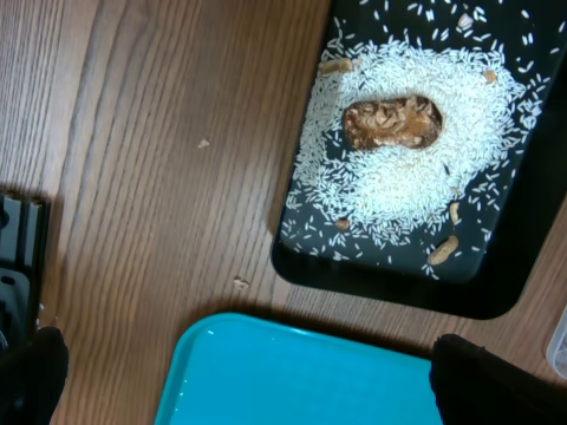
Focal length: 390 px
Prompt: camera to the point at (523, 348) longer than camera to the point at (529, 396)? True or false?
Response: true

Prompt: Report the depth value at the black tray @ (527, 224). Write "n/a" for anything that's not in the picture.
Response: roughly 12.0 in

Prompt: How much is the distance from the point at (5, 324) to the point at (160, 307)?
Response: roughly 4.8 in

